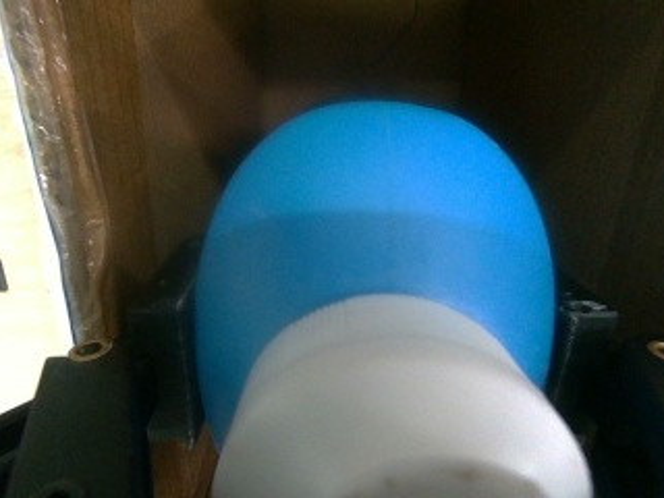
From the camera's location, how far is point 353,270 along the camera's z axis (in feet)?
0.230

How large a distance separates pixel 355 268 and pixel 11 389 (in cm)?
32.8

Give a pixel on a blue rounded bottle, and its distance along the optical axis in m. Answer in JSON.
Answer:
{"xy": [374, 218], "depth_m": 0.071}

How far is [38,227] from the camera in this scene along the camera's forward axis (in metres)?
0.252

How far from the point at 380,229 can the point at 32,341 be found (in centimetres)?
29.7

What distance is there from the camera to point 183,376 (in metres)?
0.077

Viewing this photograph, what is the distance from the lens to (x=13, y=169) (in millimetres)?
240

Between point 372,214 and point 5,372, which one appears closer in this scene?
point 372,214

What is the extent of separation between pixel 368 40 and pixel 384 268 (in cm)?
17.3

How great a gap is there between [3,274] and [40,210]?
0.053 meters

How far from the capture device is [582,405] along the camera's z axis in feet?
0.274

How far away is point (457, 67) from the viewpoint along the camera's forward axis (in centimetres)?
21.4

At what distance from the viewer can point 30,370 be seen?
0.286 m

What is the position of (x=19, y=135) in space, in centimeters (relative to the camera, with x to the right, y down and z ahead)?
(-17.1, -6.2, 23.3)

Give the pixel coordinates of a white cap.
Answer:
[405,413]

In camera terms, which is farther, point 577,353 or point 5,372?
point 5,372

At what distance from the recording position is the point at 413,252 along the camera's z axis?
2.80 inches

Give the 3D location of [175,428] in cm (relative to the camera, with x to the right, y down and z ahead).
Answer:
(-2.8, 3.3, 7.9)
